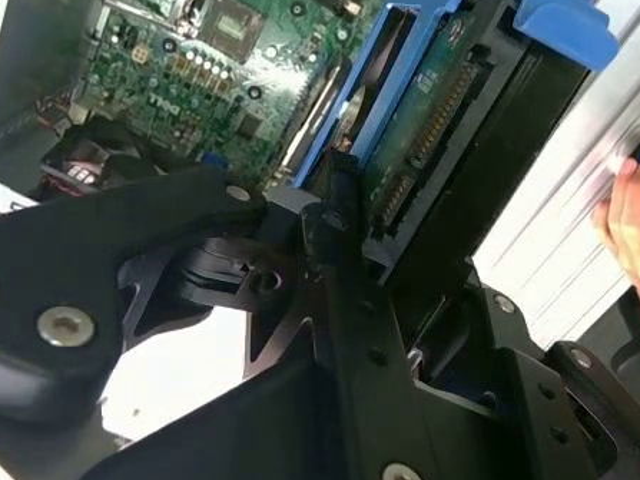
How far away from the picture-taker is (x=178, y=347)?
2.096 ft

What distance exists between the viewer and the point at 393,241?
0.406 feet

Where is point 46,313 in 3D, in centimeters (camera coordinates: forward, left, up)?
(6.9, 3.3, -0.9)

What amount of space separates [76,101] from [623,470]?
0.481 meters

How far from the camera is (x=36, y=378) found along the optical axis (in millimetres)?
63

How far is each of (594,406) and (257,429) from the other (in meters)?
0.070

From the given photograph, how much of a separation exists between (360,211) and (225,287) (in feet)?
0.124

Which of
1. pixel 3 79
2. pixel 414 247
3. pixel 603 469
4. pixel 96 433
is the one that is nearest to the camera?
pixel 96 433

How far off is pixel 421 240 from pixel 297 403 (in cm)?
5.4

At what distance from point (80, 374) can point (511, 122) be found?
8.7 centimetres

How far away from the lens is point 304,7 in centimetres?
43.0

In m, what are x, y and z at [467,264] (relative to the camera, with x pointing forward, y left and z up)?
(0.123, -0.032, -0.005)

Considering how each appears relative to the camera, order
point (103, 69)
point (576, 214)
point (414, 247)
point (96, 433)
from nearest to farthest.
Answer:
point (96, 433), point (414, 247), point (103, 69), point (576, 214)

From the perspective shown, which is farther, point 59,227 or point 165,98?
point 165,98

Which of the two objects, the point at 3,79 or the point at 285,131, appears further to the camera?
the point at 285,131

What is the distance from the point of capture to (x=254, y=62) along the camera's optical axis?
1.491ft

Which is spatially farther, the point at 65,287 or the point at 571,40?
the point at 571,40

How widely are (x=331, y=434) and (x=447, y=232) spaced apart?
62 mm

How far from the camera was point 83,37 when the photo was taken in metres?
0.447

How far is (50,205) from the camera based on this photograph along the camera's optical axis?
0.086 metres

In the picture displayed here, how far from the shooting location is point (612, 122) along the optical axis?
0.478 metres

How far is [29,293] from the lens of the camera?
2.79 inches

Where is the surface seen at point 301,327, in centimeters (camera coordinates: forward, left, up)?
(9.5, 0.3, -1.5)
